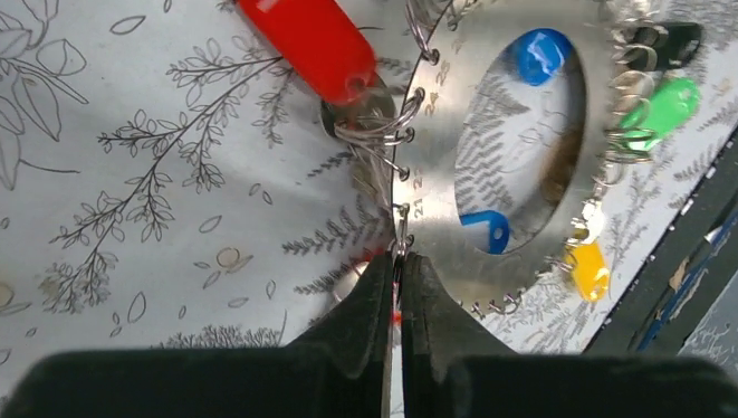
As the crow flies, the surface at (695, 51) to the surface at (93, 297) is 277 mm.
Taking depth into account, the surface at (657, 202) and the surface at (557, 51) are 146 mm apart.
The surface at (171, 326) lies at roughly 171 mm from the camera.
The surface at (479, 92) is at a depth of 184 mm.
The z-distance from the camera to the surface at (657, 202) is 269 mm.
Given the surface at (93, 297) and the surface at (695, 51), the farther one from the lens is the surface at (695, 51).
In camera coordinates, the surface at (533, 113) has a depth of 200 mm.
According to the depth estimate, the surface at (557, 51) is 177 mm from the camera.
